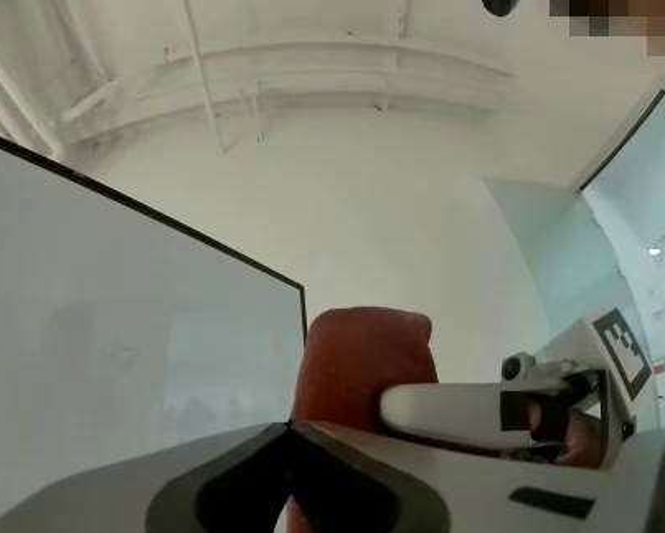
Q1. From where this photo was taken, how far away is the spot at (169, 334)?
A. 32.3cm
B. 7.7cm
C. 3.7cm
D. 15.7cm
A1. A. 32.3cm

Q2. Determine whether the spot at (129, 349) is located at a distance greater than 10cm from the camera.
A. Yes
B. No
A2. A. Yes

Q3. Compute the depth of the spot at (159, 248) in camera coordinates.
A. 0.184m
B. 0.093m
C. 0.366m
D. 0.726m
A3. C. 0.366m

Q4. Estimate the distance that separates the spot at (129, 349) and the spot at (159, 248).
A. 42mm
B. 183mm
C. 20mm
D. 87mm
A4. B. 183mm

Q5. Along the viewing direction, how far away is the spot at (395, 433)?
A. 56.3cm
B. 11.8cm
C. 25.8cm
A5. B. 11.8cm

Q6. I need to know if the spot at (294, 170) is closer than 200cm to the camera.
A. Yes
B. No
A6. A. Yes

